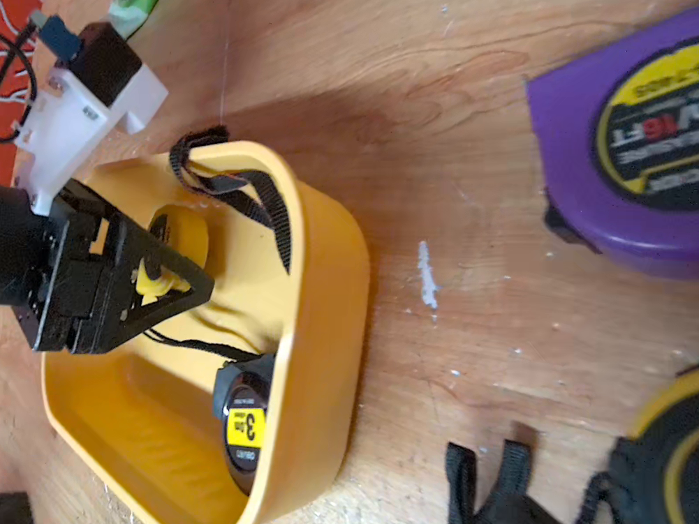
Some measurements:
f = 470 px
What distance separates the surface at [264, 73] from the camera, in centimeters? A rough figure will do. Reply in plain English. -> The camera is separated from the surface at [264, 73] by 30 centimeters.
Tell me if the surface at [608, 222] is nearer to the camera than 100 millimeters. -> no
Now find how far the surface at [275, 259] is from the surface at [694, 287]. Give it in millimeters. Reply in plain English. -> The straight-line distance between the surface at [694, 287] and the surface at [275, 259] is 181 millimeters.
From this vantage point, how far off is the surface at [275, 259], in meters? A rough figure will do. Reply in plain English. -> The surface at [275, 259] lies at roughly 0.27 meters from the camera.
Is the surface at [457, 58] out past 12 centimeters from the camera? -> yes
